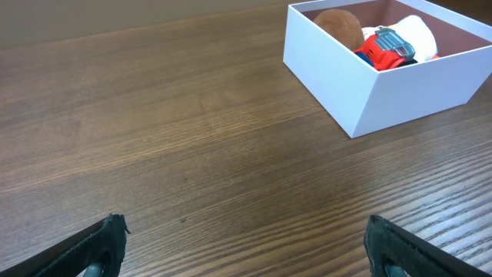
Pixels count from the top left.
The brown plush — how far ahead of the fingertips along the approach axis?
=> Roughly 0.285m
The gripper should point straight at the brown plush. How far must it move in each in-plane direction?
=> Right by 0.117m; up by 0.067m
